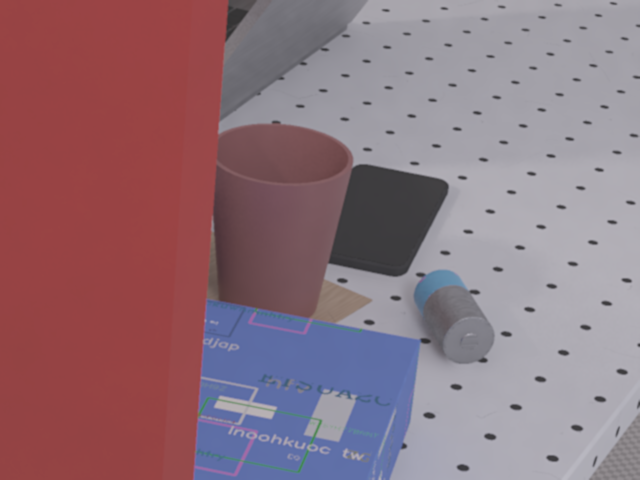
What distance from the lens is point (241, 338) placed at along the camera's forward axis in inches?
43.87

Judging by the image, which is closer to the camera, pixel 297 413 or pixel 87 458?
pixel 87 458

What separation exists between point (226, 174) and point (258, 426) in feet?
0.685

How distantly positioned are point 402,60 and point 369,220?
0.315 meters

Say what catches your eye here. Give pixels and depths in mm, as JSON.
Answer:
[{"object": "phone", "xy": [385, 219], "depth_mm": 1371}]

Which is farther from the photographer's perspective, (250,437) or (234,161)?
(234,161)

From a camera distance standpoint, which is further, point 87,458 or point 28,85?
point 87,458

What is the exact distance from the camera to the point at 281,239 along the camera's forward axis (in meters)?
1.205

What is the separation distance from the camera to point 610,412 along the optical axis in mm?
1190

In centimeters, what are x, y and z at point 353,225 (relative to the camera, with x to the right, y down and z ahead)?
(2.3, -1.0, 135.9)

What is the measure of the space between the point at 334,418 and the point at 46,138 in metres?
0.488

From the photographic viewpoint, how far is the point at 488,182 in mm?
1458

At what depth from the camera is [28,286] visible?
0.611m

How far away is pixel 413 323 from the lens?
1.264 m

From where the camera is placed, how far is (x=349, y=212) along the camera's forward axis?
4.514 feet

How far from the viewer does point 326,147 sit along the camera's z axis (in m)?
1.251

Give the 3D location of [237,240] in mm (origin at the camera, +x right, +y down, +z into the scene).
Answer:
(-50, 0, 1214)

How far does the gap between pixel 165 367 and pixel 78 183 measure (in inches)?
2.38
